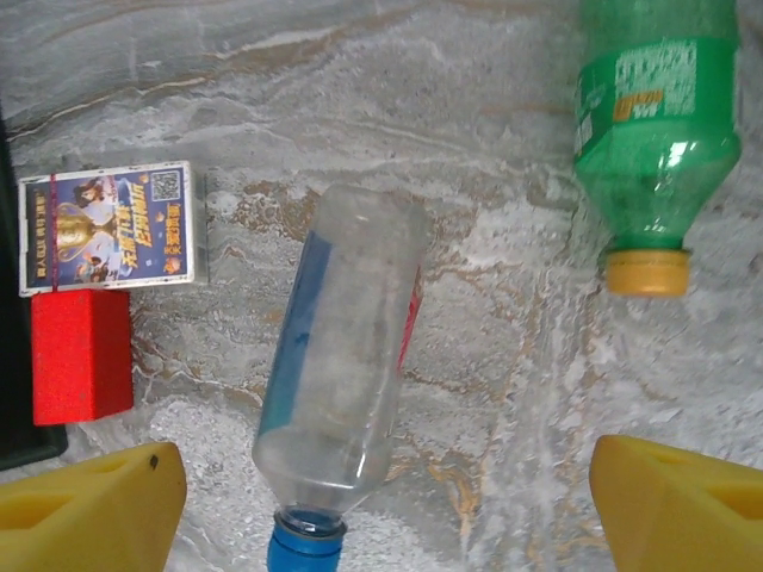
Query: Which way, right or left, should a helper shove the green bottle at (x=658, y=145), as seen by the camera, so the gap between it and the gripper shrinks?
Result: Left
Query: Suppose a light puff of air blows the blue-labelled bottle at (x=322, y=453) slightly toward the camera's left. Do the blue-labelled bottle at (x=322, y=453) and the barcode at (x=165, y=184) end up closer together or further apart?
Result: Closer together
Query: If objects in the photo were listed from top to bottom, which of the blue-labelled bottle at (x=322, y=453) or the green bottle at (x=658, y=145) would come earlier?
Result: The green bottle
Query: Scanning the photo bottom row first and moving up, which gets encountered later, the blue-labelled bottle at (x=322, y=453) or the green bottle at (x=658, y=145)?
Result: The green bottle
Query: Cutting the print down the middle and keeping only the right piece, would you still have most of the barcode?
Result: No
Query: Which arrow key, right or left, moves a cursor on this image from the blue-labelled bottle at (x=322, y=453) toward the green bottle at (x=658, y=145)?
Result: Right
